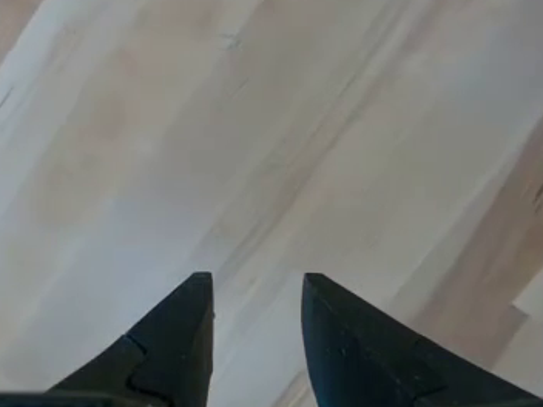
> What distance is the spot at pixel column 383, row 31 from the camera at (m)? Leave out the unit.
0.239
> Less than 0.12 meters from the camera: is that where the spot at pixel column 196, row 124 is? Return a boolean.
false
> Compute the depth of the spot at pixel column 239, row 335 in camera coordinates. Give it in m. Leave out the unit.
0.247
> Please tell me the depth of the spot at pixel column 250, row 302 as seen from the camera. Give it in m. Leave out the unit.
0.246
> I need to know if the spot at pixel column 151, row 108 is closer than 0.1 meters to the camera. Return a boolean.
false
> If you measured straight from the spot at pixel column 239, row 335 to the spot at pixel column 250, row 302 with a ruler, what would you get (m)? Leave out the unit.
0.017
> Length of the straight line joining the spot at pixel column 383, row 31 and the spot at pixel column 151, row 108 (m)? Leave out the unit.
0.115
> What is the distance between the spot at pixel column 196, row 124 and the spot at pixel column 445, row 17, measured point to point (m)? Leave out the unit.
0.125
